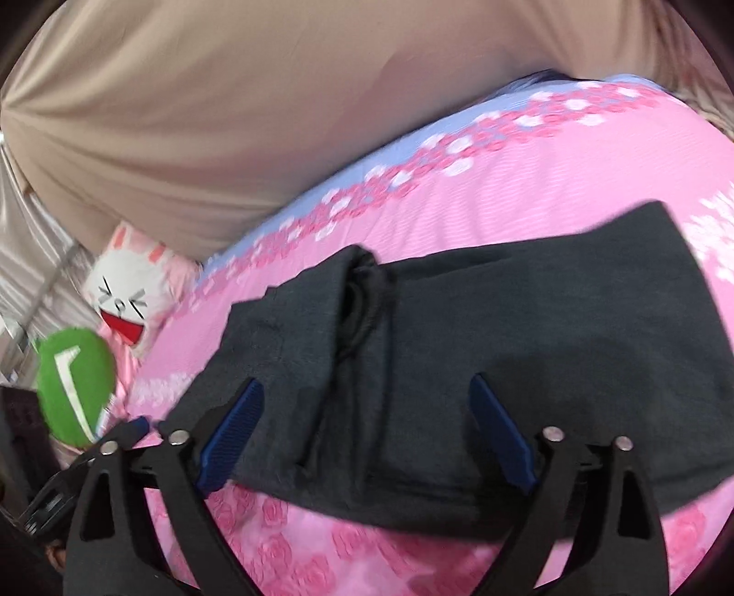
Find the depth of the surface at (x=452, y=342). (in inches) approximately 5.9 in
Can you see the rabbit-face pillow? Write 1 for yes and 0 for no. 1
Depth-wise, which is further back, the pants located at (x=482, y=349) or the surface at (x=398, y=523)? the pants located at (x=482, y=349)
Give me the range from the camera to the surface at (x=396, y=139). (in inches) approximately 17.1 in
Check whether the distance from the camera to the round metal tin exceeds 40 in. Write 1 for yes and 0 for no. no round metal tin in view
